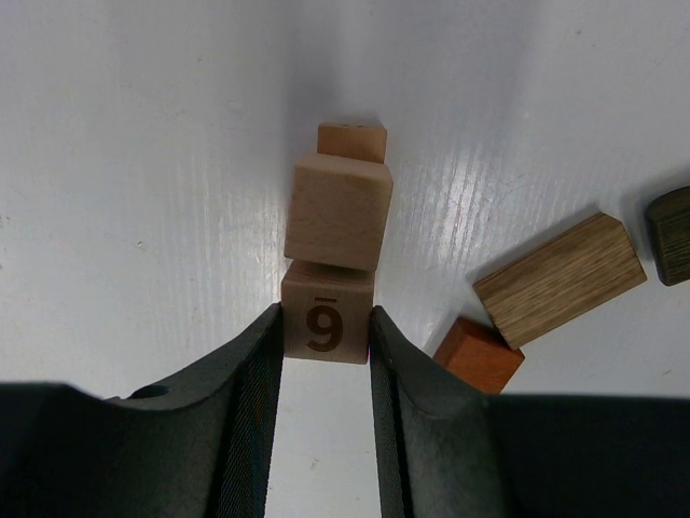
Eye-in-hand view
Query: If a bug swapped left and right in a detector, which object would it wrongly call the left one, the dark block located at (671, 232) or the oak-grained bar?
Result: The dark block.
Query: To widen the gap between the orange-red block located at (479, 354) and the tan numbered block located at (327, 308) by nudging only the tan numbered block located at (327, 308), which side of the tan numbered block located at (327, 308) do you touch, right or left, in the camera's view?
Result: Right.
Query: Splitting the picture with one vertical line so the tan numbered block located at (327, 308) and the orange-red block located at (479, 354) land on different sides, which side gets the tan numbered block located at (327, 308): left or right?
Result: Left.
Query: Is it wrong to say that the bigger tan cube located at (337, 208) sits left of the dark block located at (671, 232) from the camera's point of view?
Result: No.
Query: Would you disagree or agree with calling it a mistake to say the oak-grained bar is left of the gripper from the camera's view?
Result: Agree.
